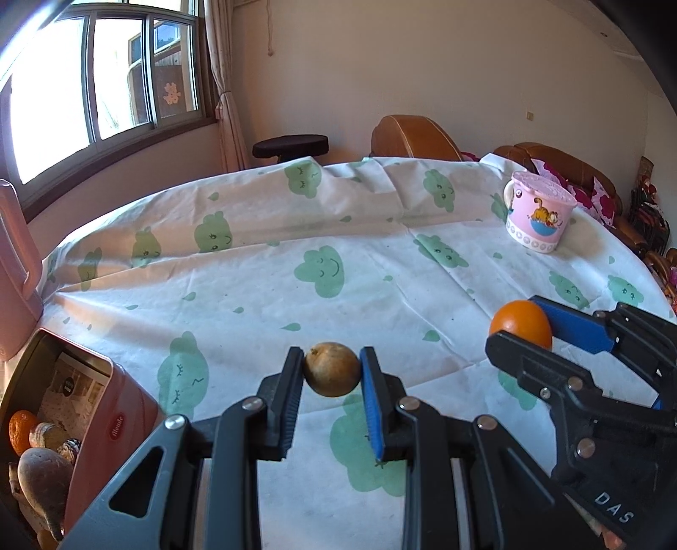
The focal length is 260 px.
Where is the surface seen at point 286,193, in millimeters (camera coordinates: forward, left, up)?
(276, 50, 109)

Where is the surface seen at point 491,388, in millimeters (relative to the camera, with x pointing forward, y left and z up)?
(135, -103, -64)

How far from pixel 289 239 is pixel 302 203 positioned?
0.046 m

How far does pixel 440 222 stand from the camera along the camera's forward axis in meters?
0.292

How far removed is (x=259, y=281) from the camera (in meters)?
0.221

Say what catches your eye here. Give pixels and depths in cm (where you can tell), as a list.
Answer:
- pink lidded cartoon cup [538, 215]: 22.9 cm
- small brown round fruit [332, 369]: 10.1 cm
- pink tin box [95, 406]
- cloud-print tablecloth [262, 287]: 21.5 cm

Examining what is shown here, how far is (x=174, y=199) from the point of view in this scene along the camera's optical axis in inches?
10.21

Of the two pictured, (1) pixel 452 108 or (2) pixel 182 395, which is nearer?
(2) pixel 182 395

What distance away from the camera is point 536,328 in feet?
0.295

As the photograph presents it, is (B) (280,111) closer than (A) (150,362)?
No

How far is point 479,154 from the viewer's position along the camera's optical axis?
76.41 inches

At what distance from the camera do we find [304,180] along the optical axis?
11.16 inches

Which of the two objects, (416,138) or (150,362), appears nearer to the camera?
(150,362)

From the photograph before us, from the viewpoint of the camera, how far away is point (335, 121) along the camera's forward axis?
6.286 ft

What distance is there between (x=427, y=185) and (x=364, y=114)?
209.3 cm

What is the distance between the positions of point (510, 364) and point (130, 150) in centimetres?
160.8

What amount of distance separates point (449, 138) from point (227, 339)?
4.359 feet

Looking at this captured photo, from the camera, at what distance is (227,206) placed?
0.263 meters
